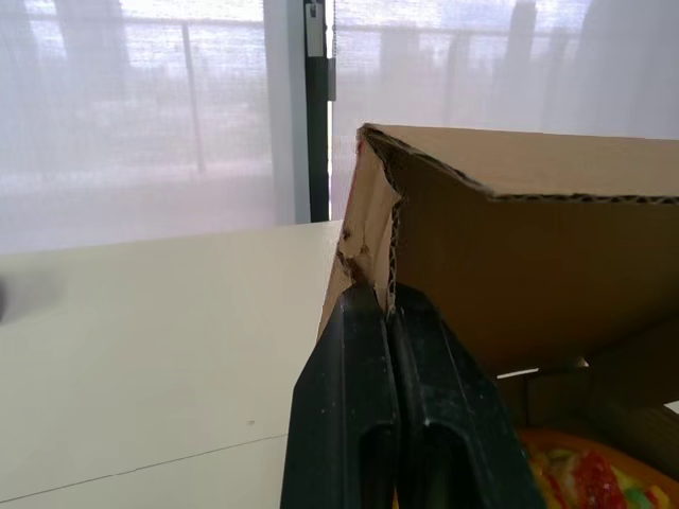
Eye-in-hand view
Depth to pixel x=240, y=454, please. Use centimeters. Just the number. 24.2
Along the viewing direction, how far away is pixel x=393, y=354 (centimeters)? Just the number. 7.0
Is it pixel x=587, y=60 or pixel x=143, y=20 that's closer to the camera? pixel x=143, y=20
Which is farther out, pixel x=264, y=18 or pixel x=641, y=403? pixel x=264, y=18
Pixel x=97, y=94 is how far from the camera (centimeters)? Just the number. 61.8
